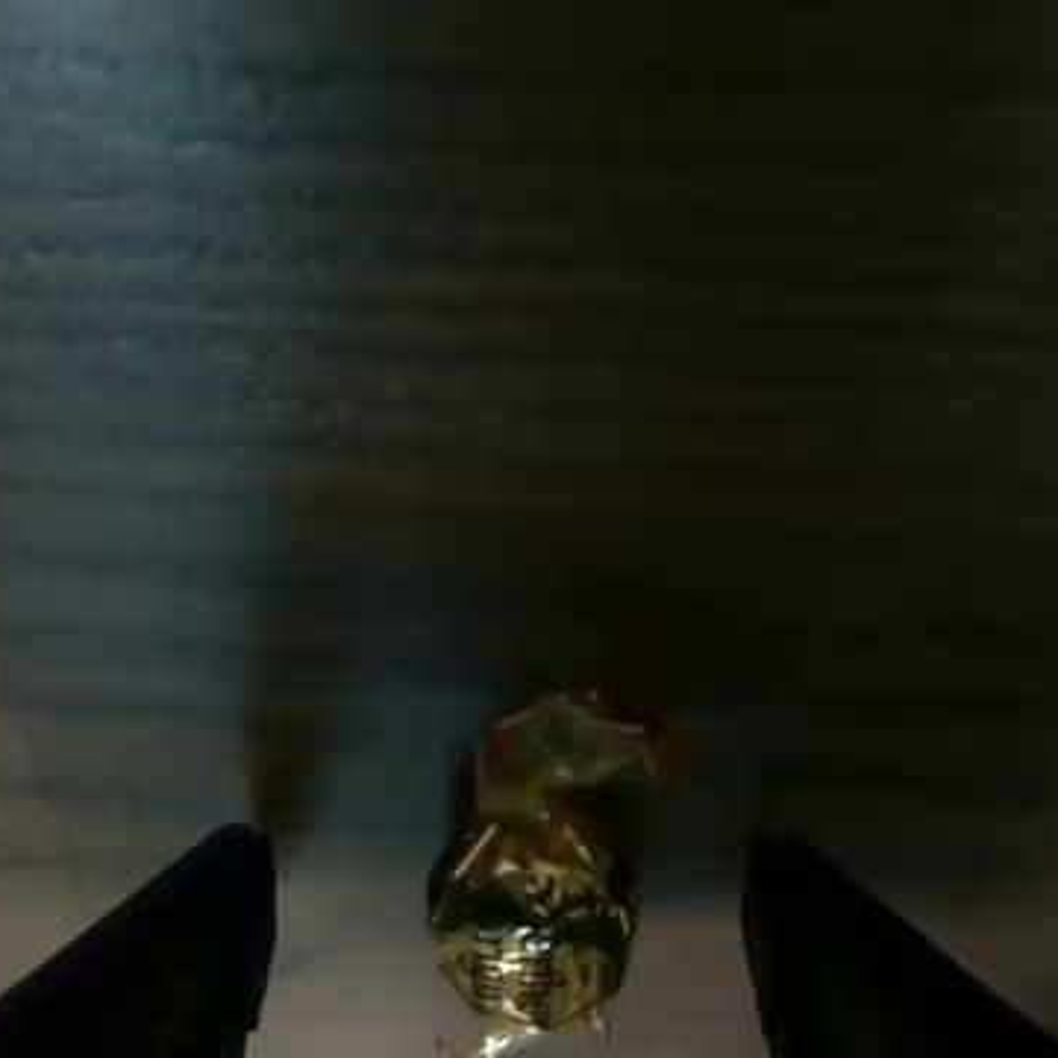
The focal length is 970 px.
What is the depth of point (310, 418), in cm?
7.6
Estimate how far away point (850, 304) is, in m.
0.07
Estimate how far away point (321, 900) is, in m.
0.10
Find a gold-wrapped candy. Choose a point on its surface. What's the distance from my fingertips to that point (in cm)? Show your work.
Where the fingertips would meet: at (523, 834), depth: about 9.9 cm
Gold-wrapped candy: at (536, 894), depth: about 8.6 cm
Ahead = object depth - fingertip depth = 8.6 - 9.9 = -1.3 cm
Right of the fingertips: about 0.1 cm
Down from the fingertips: about 0.2 cm
Distance = sqrt(ahead^2 + right^2 + down^2) = sqrt((-1.3)^2 + 0.1^2 + 0.2^2) = 1.3 cm
